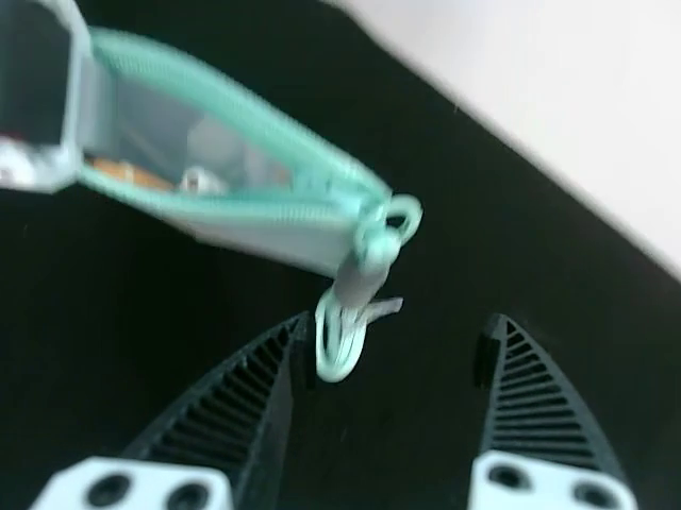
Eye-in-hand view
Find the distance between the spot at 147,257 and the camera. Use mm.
360 millimetres

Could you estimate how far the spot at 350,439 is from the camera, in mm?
331 millimetres

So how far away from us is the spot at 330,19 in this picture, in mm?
469 millimetres

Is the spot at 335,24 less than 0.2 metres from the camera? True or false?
false

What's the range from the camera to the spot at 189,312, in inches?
13.8 inches

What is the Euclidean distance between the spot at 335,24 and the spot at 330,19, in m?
0.008 metres

